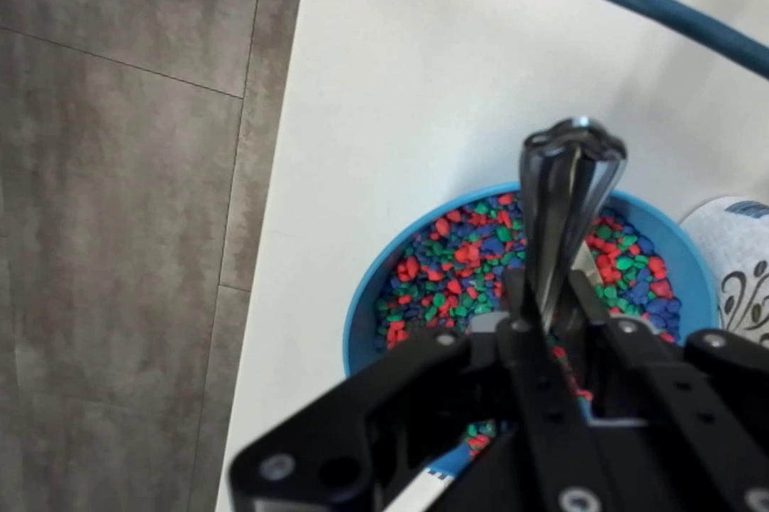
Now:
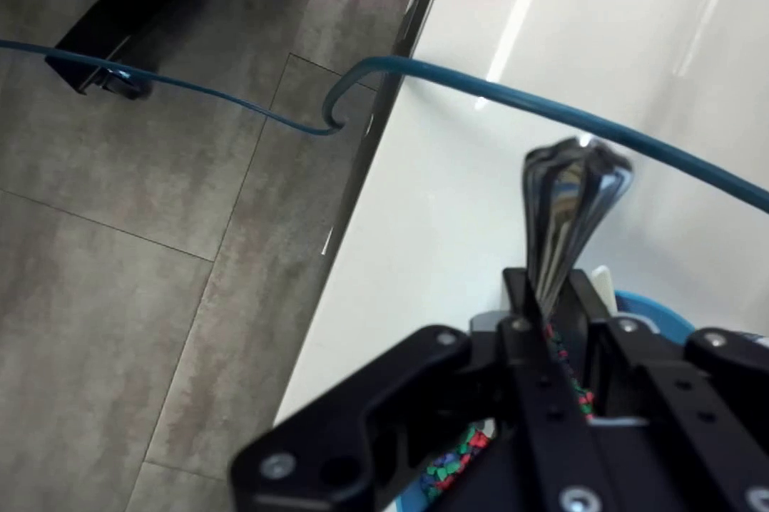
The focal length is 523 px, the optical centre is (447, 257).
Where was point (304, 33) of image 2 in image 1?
out of view
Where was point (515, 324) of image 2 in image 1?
on the gripper
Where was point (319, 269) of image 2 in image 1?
hidden
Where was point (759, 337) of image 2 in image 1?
[766, 213]
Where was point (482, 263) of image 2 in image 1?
[442, 139]
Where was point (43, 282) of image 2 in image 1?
[89, 128]
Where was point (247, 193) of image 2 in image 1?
[262, 19]
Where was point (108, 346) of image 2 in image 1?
[164, 186]
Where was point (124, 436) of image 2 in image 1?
[197, 265]
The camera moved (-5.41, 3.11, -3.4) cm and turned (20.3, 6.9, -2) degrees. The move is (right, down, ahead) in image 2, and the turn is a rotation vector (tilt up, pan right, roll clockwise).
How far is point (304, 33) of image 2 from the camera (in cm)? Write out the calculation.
Match in image 1: out of view, so can't triangulate
Depth ≈ 106.4 cm
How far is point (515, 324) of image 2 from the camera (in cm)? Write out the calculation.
Match in image 1: it moves with the camera, so can't triangulate
Depth ≈ 12.8 cm
